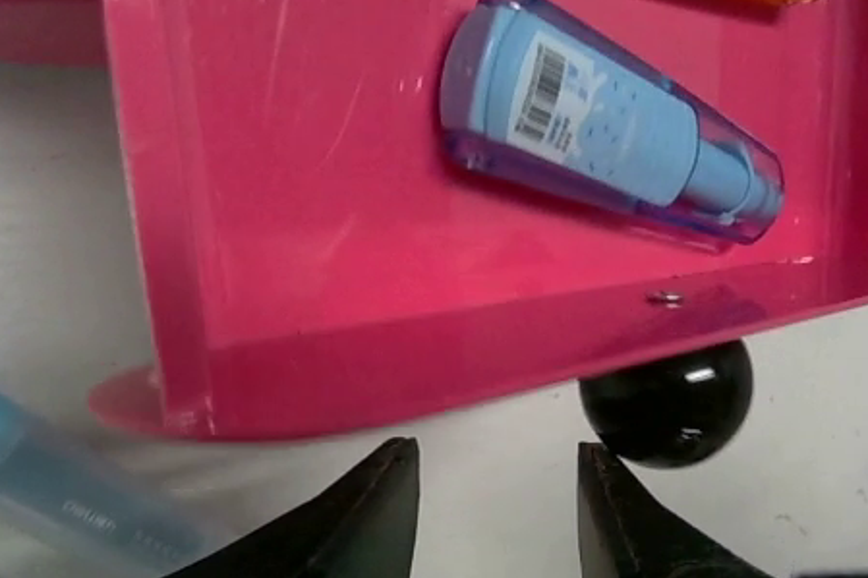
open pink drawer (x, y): 308,192
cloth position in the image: Cloth not found.
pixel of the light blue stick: 606,122
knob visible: Yes.
